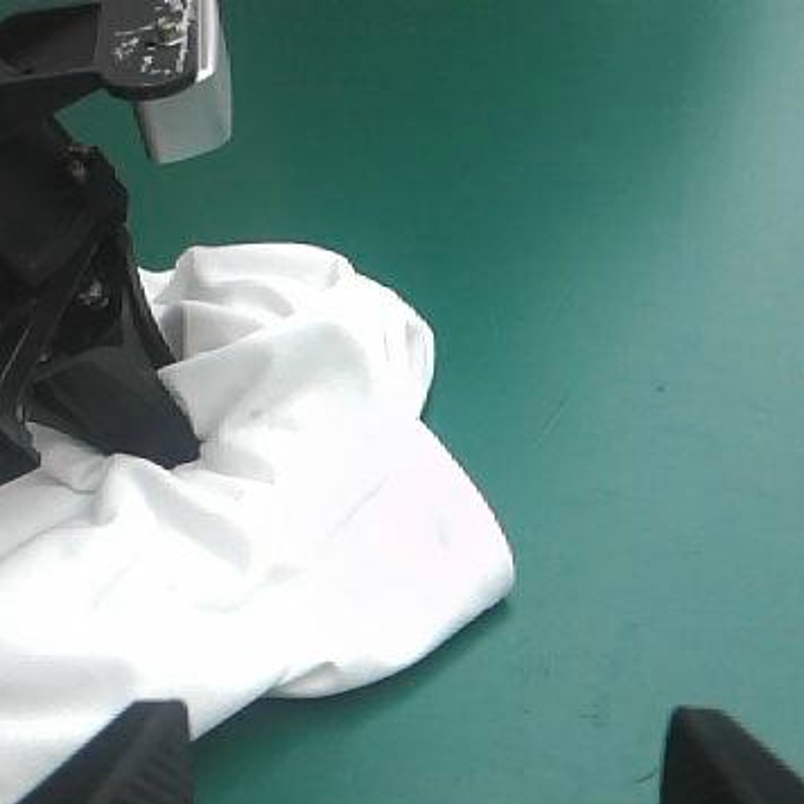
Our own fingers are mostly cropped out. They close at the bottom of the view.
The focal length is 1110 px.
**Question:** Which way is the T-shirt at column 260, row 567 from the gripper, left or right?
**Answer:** left

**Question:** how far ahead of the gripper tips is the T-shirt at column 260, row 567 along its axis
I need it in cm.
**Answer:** 21 cm

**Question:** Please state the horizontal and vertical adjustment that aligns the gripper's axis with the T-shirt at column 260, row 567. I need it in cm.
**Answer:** 5 cm to the left; 7 cm down

